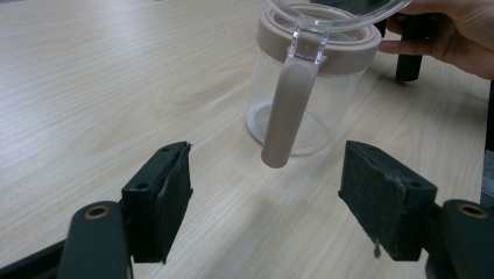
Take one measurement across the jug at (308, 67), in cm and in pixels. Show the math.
Physical size: about 7.3 cm
Edge pixels: (256, 39), (353, 91)
Apparent size = sqrt((353 - 256)^2 + (91 - 39)^2) = 110 px
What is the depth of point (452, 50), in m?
0.248
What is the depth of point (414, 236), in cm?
7.0
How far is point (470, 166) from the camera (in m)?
0.216
